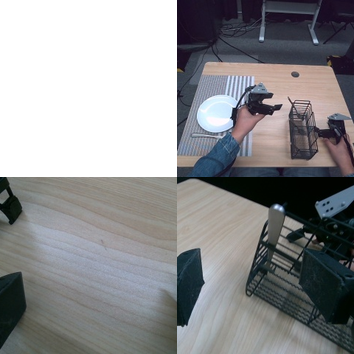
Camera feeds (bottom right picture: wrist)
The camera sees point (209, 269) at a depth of 29.2 centimeters.
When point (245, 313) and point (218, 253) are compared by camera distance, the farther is point (218, 253).
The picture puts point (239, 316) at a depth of 24.8 centimeters.
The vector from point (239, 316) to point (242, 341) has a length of 3.7 centimeters.
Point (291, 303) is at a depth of 29.2 centimeters.
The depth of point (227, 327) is 23.1 centimeters.
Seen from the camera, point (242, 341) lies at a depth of 22.5 centimeters.
